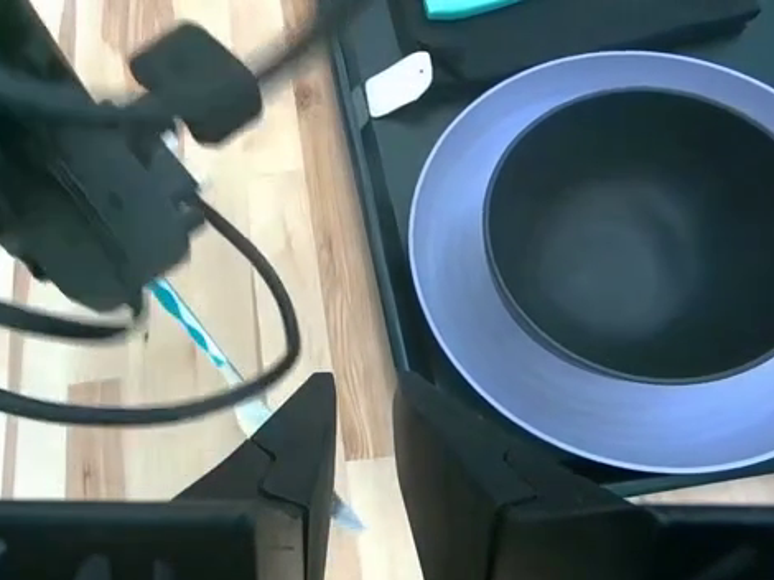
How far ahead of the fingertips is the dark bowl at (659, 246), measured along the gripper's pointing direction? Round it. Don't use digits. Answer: nineteen centimetres
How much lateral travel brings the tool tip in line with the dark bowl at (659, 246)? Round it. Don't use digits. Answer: right eighteen centimetres
